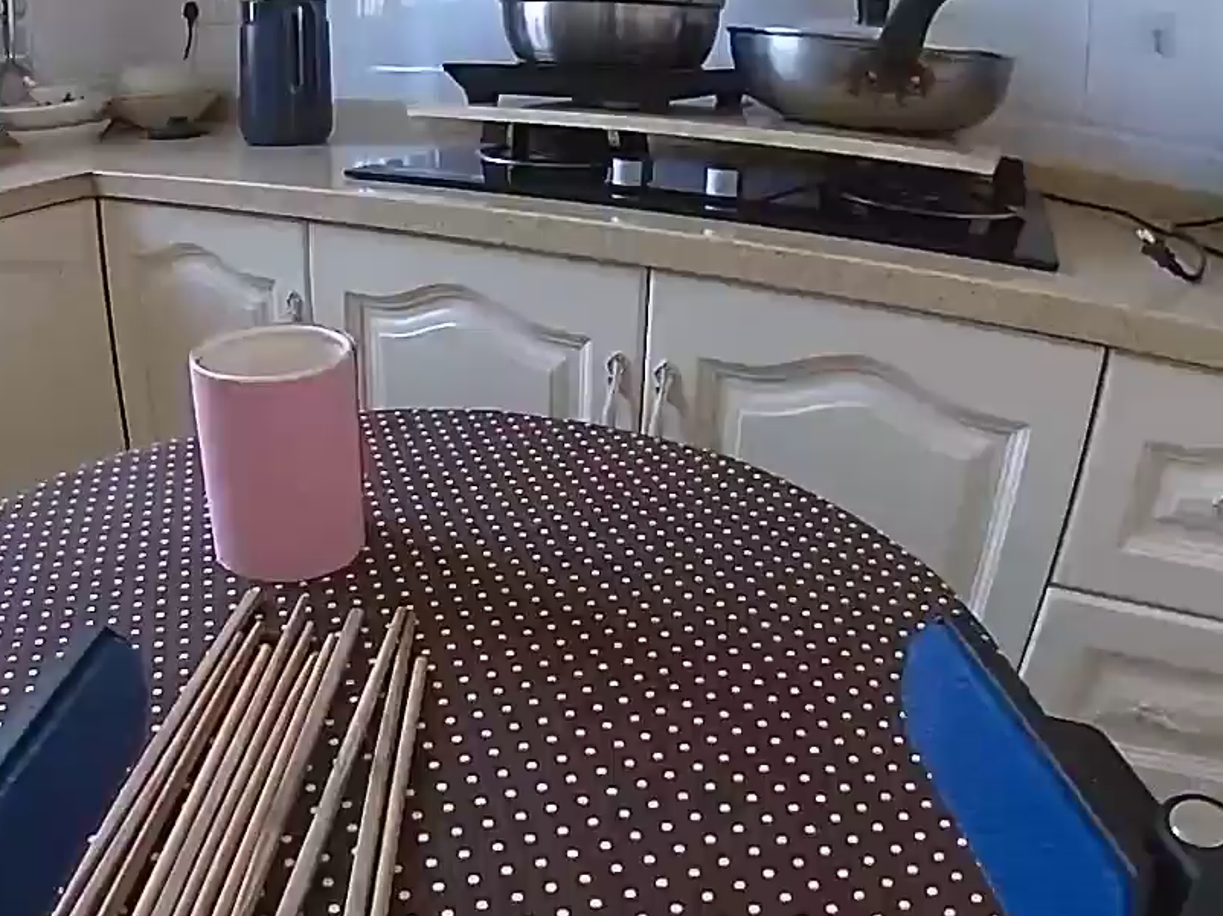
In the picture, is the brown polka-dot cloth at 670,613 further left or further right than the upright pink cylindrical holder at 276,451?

Right

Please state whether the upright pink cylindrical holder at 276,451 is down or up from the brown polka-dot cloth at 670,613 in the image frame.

Up

